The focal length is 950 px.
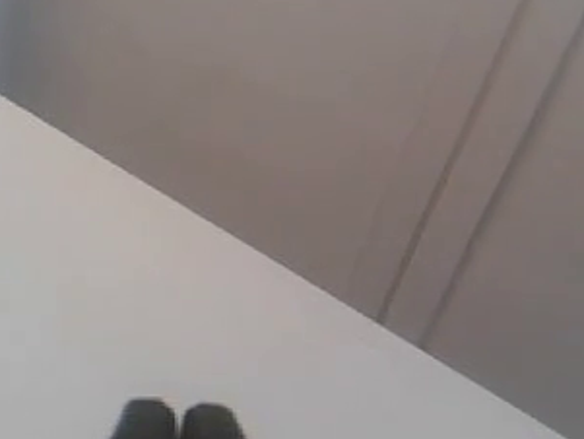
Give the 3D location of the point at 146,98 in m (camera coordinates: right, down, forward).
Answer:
(-0.206, -0.173, 1.343)

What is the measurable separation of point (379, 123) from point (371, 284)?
22.5 centimetres

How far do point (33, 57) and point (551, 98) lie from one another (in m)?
0.797

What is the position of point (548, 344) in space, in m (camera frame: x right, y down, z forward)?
(0.290, 0.143, 1.143)

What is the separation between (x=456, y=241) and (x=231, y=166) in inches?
12.96

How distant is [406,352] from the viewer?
78.0cm

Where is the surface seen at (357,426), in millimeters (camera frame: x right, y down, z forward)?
(47, 149, 701)

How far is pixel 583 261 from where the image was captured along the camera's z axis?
1.076 meters

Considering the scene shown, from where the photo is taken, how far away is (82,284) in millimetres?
739

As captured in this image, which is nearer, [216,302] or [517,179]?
[216,302]

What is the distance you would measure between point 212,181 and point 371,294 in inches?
10.76

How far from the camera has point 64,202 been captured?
81.7cm

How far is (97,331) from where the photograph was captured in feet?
2.310

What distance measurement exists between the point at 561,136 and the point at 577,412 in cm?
33.9

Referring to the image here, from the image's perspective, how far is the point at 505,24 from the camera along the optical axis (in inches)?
39.97

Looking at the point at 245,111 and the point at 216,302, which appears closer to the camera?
the point at 216,302

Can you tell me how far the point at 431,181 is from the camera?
1139 millimetres

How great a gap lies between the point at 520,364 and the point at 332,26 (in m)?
0.456

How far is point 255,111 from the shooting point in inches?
48.97

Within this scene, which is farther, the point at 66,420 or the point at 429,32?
the point at 429,32

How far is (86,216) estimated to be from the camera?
0.808m
